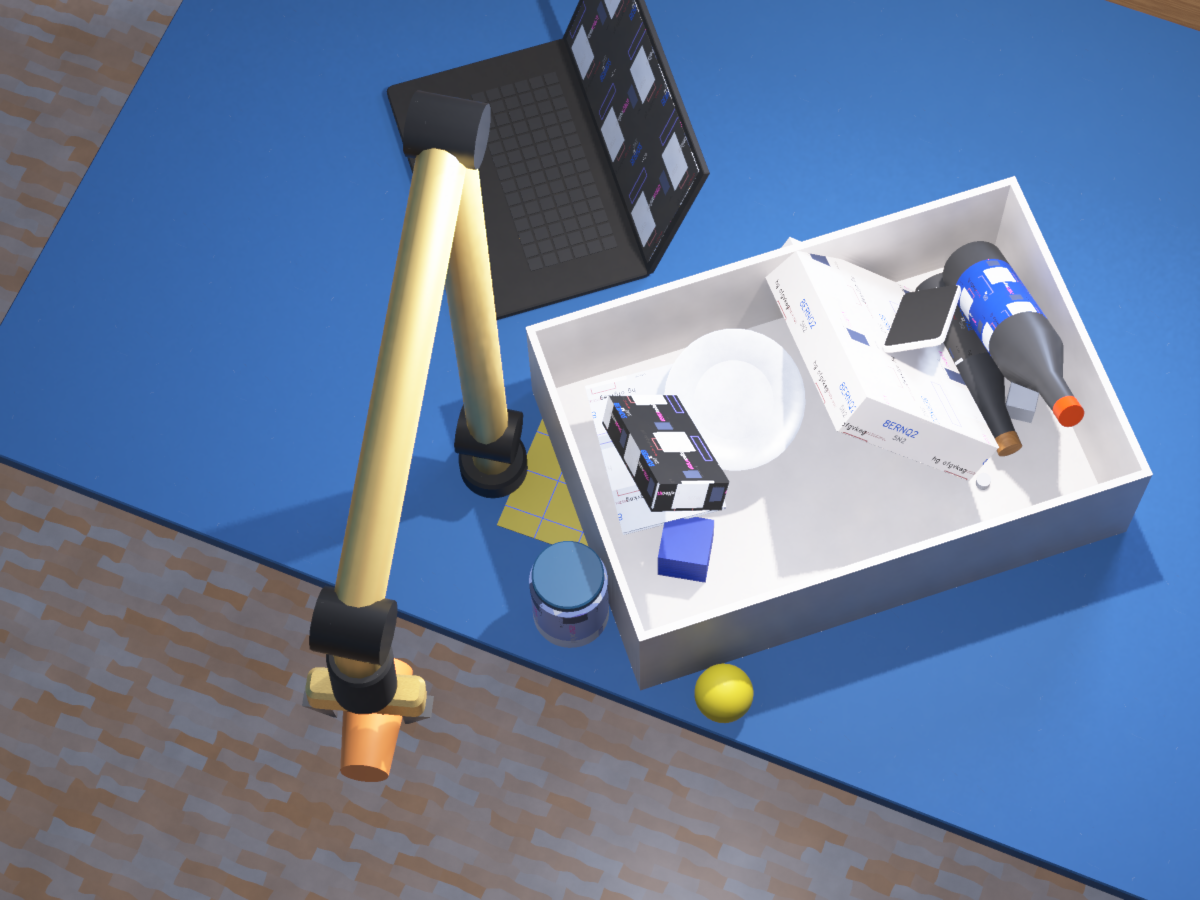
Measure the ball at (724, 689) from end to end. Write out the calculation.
Real size ≈ 6.5 cm
Opposite edges: (724, 664), (724, 722)
Size in the image = 722 - 664 = 58 px
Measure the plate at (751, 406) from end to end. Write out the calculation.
Real size ≈ 16.1 cm
Opposite edges: (699, 338), (784, 449)
Size in the image = √((784 - 699)² + (449 - 338)²) = 140 px
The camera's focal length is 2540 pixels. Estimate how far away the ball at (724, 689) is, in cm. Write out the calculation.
Depth = focal length · real size / size in the image = 2540 · 6.5 / 58 = 284.7 cm
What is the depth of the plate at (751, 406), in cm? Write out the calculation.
Depth = focal length · real size / size in the image = 2540 · 16.1 / 140 = 292.1 cm
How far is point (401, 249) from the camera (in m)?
2.304
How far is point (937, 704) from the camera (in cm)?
288.9
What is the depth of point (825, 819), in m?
3.503
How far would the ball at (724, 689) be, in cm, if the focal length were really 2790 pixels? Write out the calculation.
Depth = focal length · real size / size in the image = 2790 · 6.5 / 58 = 312.7 cm
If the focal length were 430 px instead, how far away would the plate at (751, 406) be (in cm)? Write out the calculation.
Depth = focal length · real size / size in the image = 430 · 16.1 / 140 = 49.5 cm
